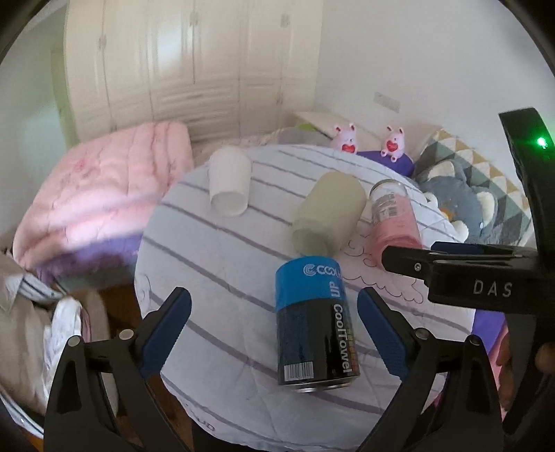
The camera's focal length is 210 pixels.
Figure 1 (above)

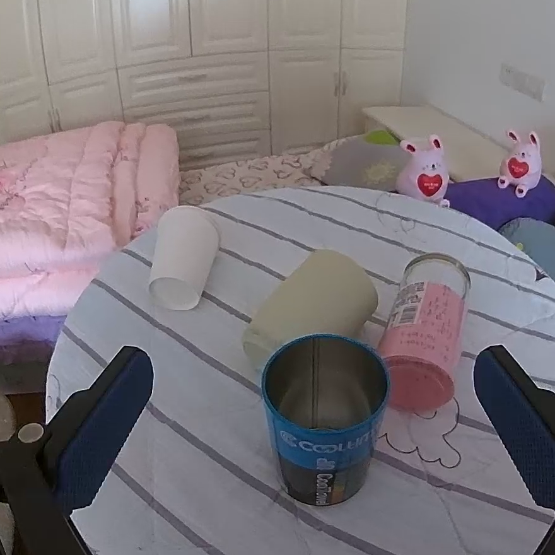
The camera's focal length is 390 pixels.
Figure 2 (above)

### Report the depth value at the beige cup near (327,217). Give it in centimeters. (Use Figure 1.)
I'd say 22.9 centimeters.

